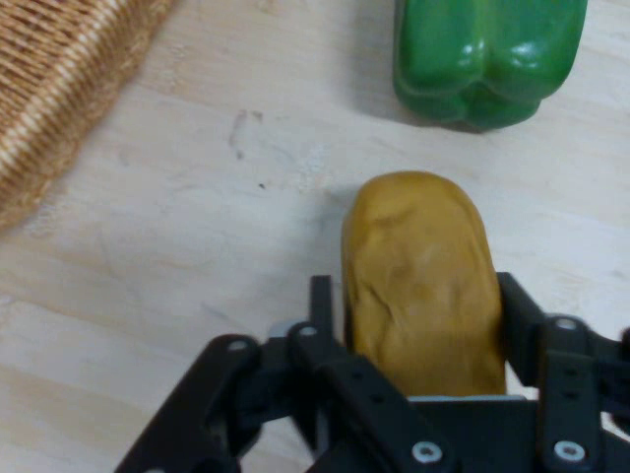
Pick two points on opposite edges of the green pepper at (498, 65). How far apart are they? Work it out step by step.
True span ≈ 6.0 cm
Edges: (394, 65), (572, 65)
Apparent span = 572 − 394 = 178 px
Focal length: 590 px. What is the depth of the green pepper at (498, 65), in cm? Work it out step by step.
Distance from the camera = focal length × true span / apparent span = 590 × 6.0 / 178 = 19.9 cm
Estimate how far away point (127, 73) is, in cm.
24.1
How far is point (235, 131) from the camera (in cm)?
24.7
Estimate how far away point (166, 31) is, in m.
0.257
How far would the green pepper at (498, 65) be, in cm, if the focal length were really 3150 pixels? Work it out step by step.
Distance from the camera = focal length × true span / apparent span = 3150 × 6.0 / 178 = 106.2 cm
